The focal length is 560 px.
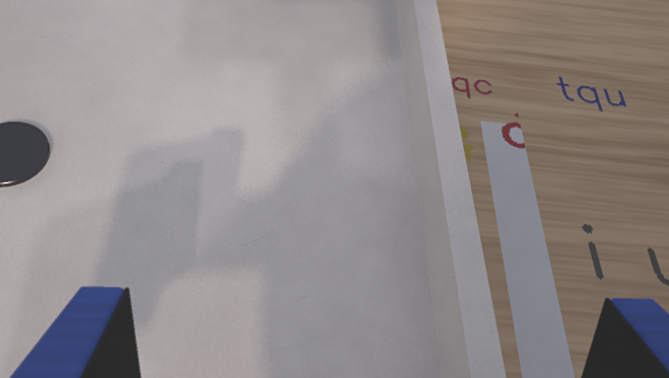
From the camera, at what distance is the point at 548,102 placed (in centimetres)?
20.4

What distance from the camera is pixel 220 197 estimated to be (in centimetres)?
15.8

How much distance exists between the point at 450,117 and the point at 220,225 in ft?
0.236

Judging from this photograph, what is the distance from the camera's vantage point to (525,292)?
160 millimetres

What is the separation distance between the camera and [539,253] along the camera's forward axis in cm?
16.7

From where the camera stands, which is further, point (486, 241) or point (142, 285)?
point (486, 241)

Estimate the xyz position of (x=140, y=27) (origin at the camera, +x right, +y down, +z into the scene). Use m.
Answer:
(-0.067, -0.056, 0.191)

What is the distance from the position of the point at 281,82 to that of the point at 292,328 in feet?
0.278

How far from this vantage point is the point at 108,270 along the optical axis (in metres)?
0.140

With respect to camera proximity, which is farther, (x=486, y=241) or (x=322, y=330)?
(x=486, y=241)

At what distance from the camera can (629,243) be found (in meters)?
0.175

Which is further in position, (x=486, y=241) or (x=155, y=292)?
(x=486, y=241)

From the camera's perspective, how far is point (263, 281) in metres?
0.146

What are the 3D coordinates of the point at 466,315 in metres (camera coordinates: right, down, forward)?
(0.030, 0.029, 0.129)

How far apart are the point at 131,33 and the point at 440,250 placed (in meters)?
0.126

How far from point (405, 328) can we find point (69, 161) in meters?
0.104

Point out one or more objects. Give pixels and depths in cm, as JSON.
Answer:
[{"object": "tray", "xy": [179, 187], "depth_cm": 15.7}, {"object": "coin", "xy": [7, 154], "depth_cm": 15.2}]

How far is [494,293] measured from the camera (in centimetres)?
15.8
